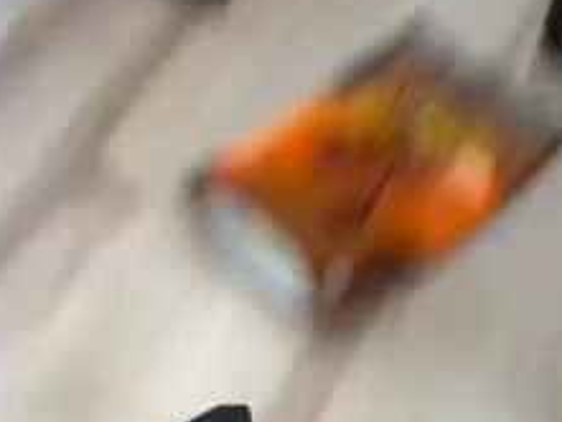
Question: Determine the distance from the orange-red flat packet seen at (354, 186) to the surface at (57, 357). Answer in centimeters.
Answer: roughly 10.5 centimeters

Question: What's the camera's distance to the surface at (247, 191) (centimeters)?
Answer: roughly 26.0 centimeters

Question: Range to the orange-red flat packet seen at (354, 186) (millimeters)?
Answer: roughly 268 millimeters

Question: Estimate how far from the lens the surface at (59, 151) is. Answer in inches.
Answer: roughly 12.0 inches

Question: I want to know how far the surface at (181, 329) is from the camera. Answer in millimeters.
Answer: roughly 260 millimeters

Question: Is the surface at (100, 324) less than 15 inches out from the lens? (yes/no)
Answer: yes

